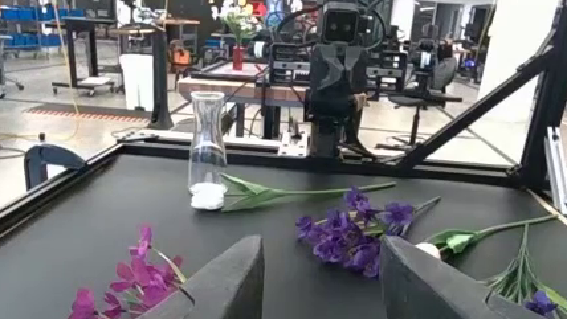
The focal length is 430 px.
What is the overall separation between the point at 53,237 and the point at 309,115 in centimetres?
42.9

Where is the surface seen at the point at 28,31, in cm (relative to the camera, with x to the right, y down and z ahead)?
(-284.3, -142.6, 486.7)

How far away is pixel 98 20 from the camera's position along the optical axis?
4608 millimetres

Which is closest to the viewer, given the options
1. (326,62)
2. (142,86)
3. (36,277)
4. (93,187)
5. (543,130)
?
(36,277)

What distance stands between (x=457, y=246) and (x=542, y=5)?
4.40m

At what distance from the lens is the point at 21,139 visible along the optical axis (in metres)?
3.54

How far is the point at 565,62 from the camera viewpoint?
0.67m

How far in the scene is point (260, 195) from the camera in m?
0.62

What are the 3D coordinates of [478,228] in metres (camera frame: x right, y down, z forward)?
(0.259, 0.092, 0.562)

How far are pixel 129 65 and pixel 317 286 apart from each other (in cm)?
407.1

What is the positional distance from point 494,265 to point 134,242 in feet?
1.32

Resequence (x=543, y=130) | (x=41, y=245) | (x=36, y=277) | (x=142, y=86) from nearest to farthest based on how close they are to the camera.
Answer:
(x=36, y=277) < (x=41, y=245) < (x=543, y=130) < (x=142, y=86)

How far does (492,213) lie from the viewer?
60.9 cm

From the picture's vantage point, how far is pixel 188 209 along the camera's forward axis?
566 millimetres

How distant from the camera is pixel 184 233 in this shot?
1.644ft

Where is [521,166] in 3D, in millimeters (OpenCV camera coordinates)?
(409, 12, 731)

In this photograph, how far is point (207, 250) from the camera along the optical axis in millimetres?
466

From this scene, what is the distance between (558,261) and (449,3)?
13.150 feet

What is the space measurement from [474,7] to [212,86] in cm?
318.6

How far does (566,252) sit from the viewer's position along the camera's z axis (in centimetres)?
51.2

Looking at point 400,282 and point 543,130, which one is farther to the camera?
point 543,130

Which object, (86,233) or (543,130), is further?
(543,130)

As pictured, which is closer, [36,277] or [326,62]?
[36,277]
